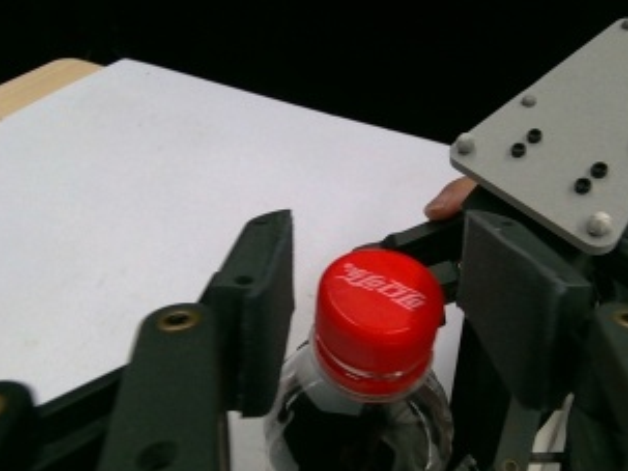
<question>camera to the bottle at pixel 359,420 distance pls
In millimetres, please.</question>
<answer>Approx. 115 mm</answer>
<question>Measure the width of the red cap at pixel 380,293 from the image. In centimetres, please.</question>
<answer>Approx. 3 cm</answer>
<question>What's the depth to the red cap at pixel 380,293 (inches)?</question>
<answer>Approx. 4 in</answer>
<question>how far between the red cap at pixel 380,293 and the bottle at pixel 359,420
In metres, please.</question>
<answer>Approx. 0.04 m</answer>
